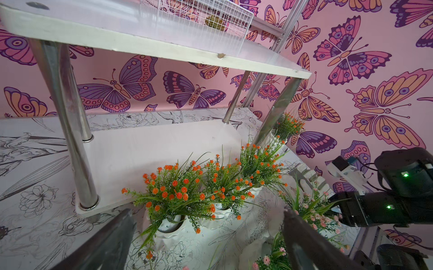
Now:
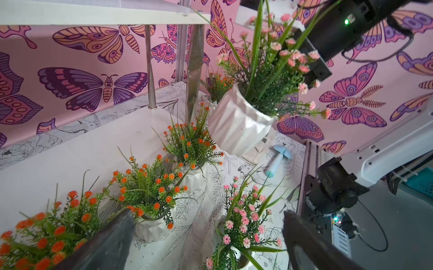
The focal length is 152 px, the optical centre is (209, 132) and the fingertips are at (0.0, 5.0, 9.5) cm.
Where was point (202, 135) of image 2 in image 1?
[270, 161]
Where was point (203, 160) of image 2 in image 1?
[267, 182]
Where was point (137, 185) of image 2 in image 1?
[222, 176]
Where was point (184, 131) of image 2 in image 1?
[257, 152]
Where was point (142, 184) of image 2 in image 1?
[225, 177]
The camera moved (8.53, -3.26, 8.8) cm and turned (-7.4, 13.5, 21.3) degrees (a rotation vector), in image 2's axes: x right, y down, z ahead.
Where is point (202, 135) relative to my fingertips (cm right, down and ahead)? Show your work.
Match in image 1: (270, 161)
Lens distortion: small
Corrected for the turn = (270, 161) rotated by (7.4, -13.5, -21.3) degrees = (234, 124)
Shift in x = 234 - 202 = 32 px
Pixels from centre = 234 - 209 = 25 px
Depth = (focal length * move right - pixels from centre * move ahead) / shift = (152 * 8.53 - 25 * 8.8) / 32 = (1296.56 - 220) / 32 = 1076.56 / 32 = 33.6 cm
Right of the camera = (x - centre x) * depth / focal length = (202 - 209) * 33.6 / 152 = -1.5 cm
Down from the camera = (y - centre y) * depth / focal length = (135 - 132) * 33.6 / 152 = 0.7 cm
Offset = (right, down, depth) - fingertips = (-1.5, 0.7, 33.6) - (0.0, 5.0, 9.5) = (-1.5, -4.3, 24.1) cm
Between the fingers? no
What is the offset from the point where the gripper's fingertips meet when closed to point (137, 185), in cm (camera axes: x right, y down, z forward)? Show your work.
Match in image 1: (222, 176)
Lens distortion: small
Corrected for the turn = (222, 176) rotated by (7.4, -13.5, -21.3) degrees = (198, 155)
Shift in x = 198 - 137 = 61 px
Pixels from centre = 198 - 209 = -11 px
Depth = (focal length * move right - pixels from centre * move ahead) / shift = (152 * 8.53 - (-11) * 8.8) / 61 = (1296.56 - (-96.8)) / 61 = 1393.36 / 61 = 22.8 cm
Right of the camera ≈ -10.7 cm
Down from the camera ≈ 7.4 cm
Offset = (right, down, depth) - fingertips = (-10.7, 7.4, 22.8) - (0.0, 5.0, 9.5) = (-10.7, 2.4, 13.3) cm
Between the fingers? no
